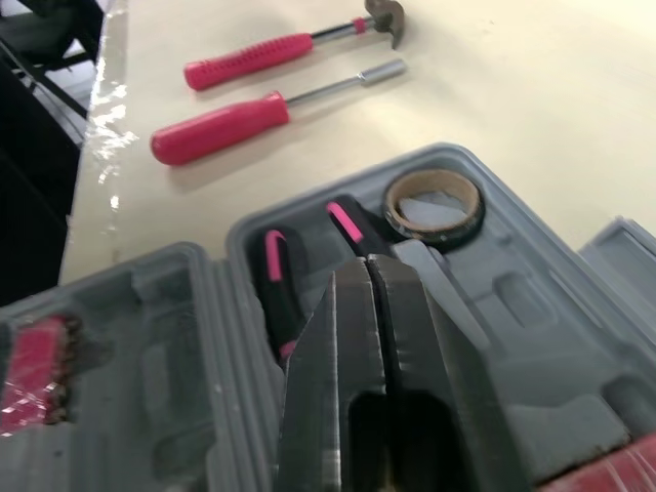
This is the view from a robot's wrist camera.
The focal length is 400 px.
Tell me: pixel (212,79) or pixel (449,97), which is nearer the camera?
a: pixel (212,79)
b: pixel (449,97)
b
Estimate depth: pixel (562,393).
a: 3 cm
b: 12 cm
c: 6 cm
b
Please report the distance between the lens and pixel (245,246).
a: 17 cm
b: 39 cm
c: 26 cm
a
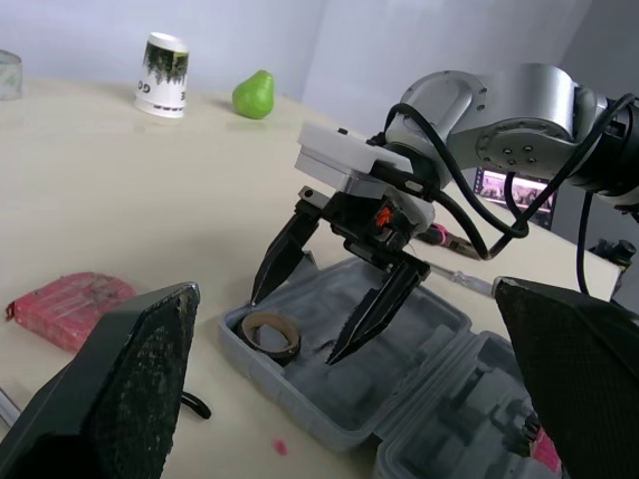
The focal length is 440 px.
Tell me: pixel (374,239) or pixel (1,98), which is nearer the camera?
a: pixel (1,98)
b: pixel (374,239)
b
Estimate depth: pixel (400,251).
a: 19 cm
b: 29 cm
b
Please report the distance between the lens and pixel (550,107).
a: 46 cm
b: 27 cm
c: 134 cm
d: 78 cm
b
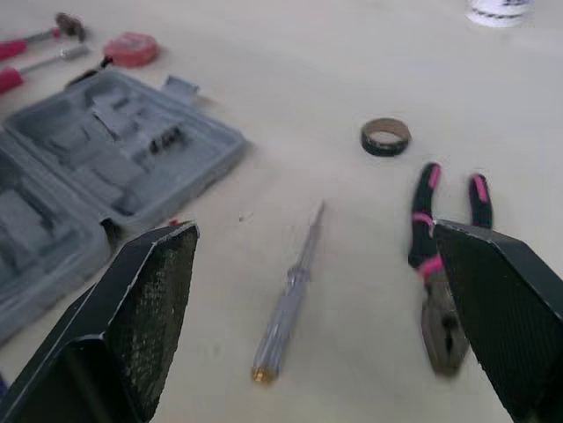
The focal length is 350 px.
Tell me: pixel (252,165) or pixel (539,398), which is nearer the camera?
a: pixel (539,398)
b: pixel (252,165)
a
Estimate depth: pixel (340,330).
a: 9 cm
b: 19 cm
b
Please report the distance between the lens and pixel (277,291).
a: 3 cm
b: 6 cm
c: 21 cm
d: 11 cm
c
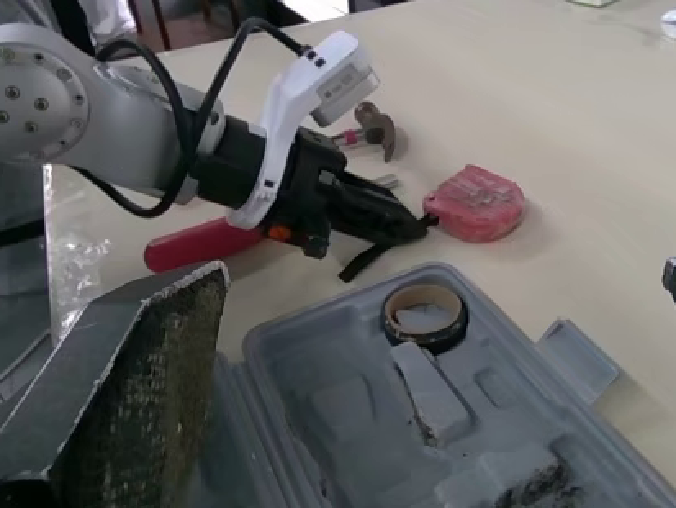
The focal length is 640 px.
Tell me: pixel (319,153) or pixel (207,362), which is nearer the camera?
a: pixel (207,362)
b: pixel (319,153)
a
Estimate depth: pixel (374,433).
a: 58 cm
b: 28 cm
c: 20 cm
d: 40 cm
b
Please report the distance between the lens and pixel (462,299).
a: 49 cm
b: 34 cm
b
